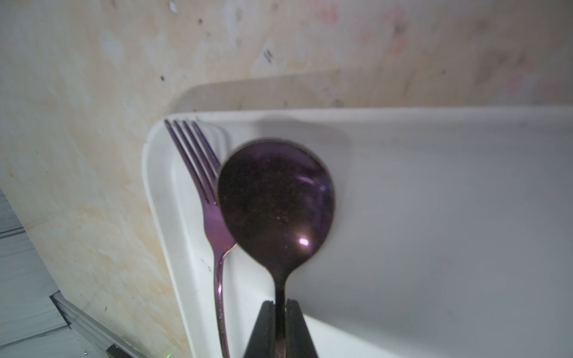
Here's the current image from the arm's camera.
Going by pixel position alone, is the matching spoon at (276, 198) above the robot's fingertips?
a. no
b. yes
b.
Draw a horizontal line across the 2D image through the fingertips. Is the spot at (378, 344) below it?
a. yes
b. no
a.
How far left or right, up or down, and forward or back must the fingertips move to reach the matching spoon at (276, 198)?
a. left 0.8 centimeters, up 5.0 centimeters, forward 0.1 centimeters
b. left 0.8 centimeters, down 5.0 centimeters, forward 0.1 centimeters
a.
